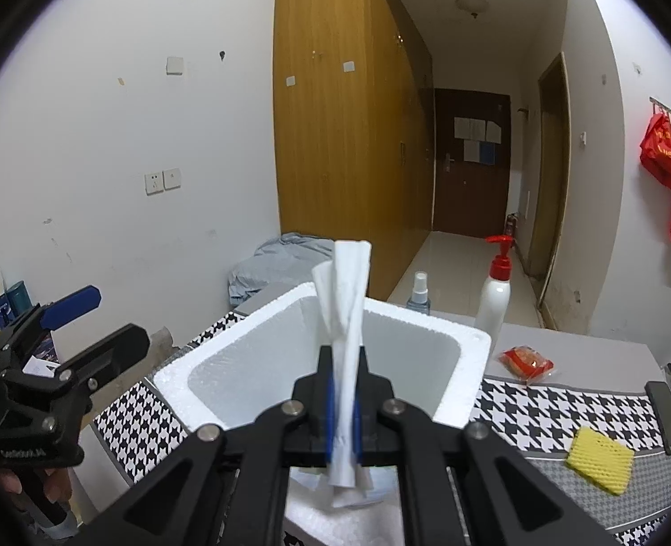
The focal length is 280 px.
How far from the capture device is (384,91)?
1.34 m

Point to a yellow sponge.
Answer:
(601,458)

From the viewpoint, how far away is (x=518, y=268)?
2.48m

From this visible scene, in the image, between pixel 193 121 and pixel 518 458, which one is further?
pixel 193 121

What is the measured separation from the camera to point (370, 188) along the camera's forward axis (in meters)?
1.36

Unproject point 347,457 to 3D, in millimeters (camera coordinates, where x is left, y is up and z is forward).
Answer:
(-4, -63, 79)

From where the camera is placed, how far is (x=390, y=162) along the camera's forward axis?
63.23 inches

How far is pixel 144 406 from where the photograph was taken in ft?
0.95

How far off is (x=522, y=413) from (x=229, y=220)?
1373 mm

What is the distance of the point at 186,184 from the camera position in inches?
40.31

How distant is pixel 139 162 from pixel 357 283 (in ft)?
3.64

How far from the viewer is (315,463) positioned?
0.07m

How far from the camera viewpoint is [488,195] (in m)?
3.13

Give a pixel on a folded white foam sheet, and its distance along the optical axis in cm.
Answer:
(346, 310), 11.2 cm

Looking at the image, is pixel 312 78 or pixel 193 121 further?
pixel 312 78

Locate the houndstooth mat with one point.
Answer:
(564, 408)

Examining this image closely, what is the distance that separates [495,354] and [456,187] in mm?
3488

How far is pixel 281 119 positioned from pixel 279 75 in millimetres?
286

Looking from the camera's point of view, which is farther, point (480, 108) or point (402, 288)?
point (480, 108)

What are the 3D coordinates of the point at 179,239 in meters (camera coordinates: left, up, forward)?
(0.678, 0.150, 1.047)

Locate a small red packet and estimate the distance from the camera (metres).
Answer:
[526, 361], 0.316 metres

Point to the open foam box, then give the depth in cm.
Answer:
[448,408], 12.3 cm
